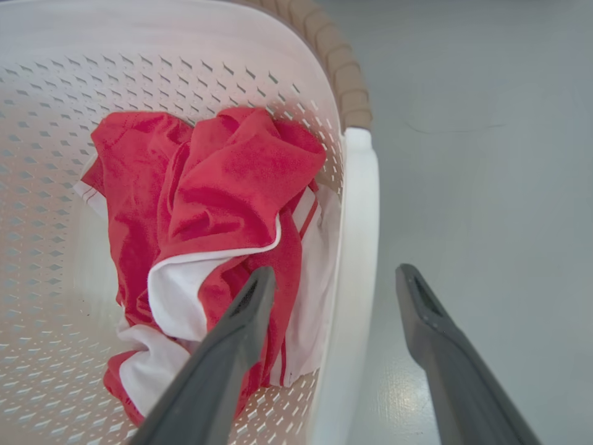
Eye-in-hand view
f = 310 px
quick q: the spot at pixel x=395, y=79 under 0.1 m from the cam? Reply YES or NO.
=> NO
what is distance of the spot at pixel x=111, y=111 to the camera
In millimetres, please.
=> It's 237 mm away.
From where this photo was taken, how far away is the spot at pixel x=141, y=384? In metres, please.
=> 0.156 m.
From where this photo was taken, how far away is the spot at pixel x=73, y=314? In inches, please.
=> Close to 9.9 in.
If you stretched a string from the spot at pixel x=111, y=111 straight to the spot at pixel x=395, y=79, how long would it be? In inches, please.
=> Roughly 8.3 in.
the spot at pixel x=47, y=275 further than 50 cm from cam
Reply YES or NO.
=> NO
